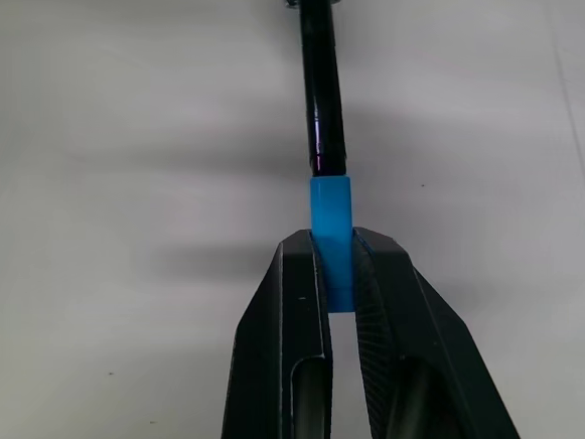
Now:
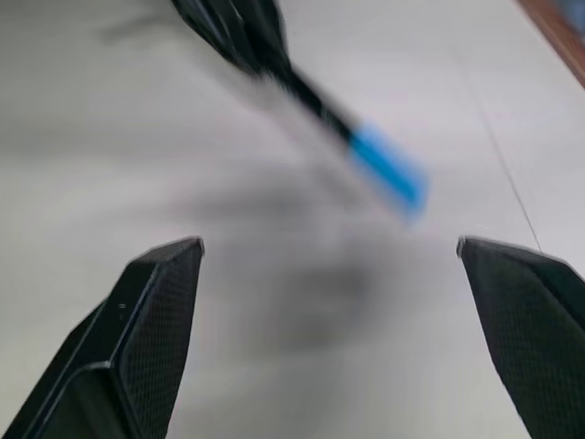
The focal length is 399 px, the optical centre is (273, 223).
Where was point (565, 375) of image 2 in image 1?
on the gripper
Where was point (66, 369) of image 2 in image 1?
on the gripper
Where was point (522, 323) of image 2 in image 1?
on the gripper
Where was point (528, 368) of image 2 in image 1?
on the gripper
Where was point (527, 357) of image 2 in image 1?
on the gripper
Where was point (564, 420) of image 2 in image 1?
on the gripper
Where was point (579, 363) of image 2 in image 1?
on the gripper
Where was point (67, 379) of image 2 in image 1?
on the gripper
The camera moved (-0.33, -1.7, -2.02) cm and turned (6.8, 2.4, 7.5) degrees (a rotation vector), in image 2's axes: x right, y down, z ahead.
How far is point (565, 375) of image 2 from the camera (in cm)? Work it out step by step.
In image 1: it moves with the camera, so can't triangulate
Estimated depth ~ 6.4 cm
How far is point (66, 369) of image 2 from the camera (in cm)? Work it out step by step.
In image 1: it moves with the camera, so can't triangulate
Estimated depth ~ 5.6 cm
